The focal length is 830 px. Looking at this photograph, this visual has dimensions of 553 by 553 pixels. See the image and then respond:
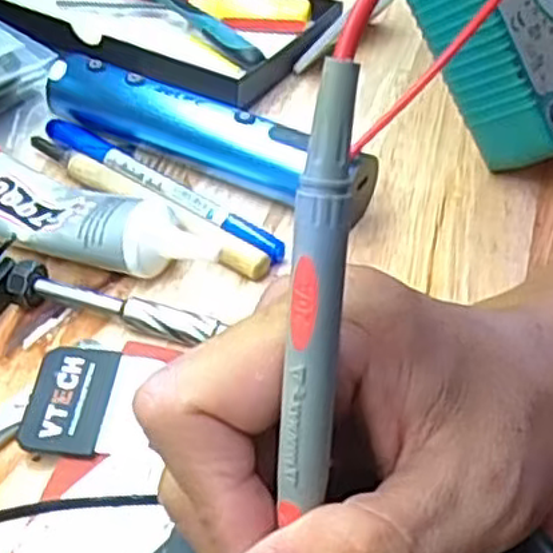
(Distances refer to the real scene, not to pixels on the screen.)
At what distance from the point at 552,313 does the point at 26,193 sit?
0.695 ft

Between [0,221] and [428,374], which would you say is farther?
[0,221]

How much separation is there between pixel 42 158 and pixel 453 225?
0.589 feet

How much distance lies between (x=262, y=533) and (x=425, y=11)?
238 mm

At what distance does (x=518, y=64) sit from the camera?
1.055 ft

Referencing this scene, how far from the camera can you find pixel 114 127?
36.6cm

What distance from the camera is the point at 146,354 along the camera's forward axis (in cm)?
27.7

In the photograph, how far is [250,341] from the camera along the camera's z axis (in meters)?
0.162

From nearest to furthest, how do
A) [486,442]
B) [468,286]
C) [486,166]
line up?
1. [486,442]
2. [468,286]
3. [486,166]

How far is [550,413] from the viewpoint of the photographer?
0.191 metres

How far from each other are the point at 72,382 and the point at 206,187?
0.123 metres

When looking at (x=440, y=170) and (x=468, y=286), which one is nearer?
(x=468, y=286)

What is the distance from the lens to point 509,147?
1.130ft

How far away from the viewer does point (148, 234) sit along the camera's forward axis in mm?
301

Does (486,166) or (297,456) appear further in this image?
(486,166)

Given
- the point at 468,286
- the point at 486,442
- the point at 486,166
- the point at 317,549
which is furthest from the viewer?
the point at 486,166

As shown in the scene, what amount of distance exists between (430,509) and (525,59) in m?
0.224

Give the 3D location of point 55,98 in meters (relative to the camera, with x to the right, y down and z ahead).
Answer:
(-0.101, -0.081, 0.378)

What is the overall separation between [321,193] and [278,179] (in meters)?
0.189

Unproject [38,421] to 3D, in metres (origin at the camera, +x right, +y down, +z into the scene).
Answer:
(-0.074, 0.045, 0.254)

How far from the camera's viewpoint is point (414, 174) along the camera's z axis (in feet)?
1.198

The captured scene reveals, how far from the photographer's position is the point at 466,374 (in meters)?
0.178

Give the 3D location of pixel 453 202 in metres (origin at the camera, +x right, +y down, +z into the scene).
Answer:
(0.074, -0.031, 0.350)
